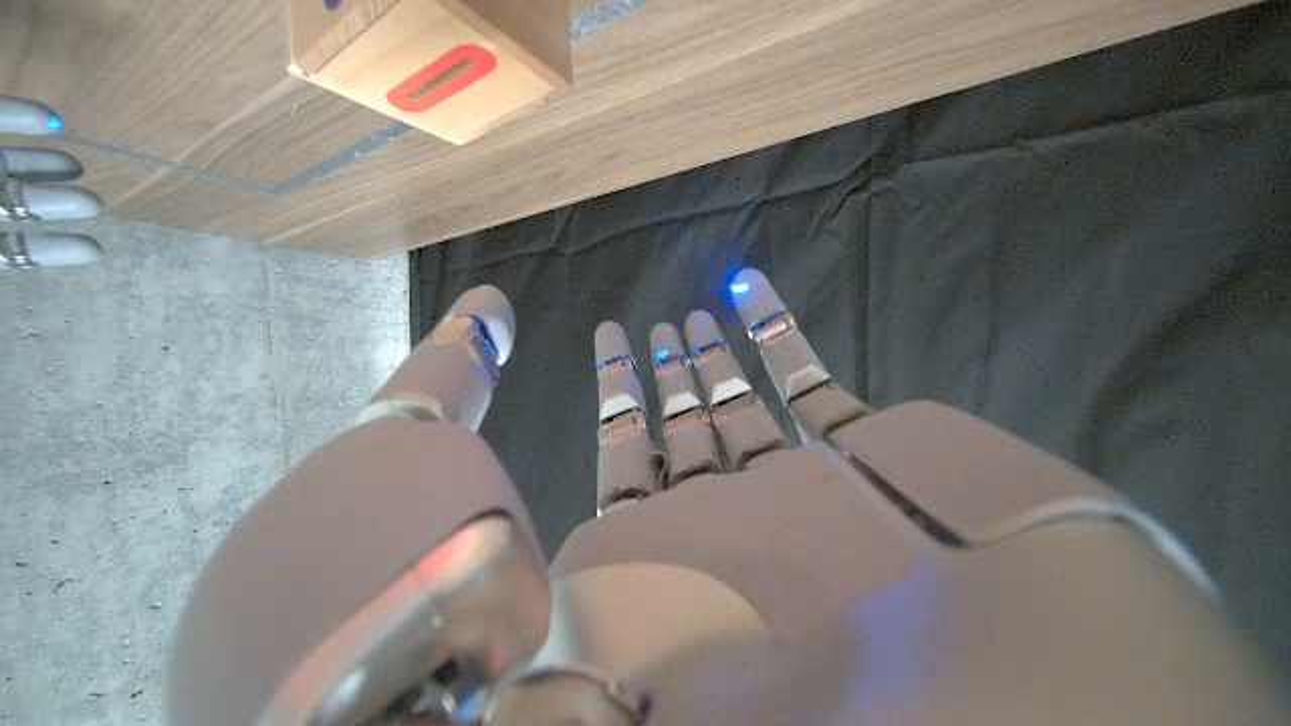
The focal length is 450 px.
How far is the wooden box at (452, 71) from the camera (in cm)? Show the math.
Physical span: about 12.0 cm
Edges: (291, 71), (571, 71)
Span in the image = 571 - 291 = 280 px
Depth = focal length * physical span / span in the image = 450 * 12.0 / 280 = 19.3 cm
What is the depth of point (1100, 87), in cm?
41.9
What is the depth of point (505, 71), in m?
0.205
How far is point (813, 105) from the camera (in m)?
0.435
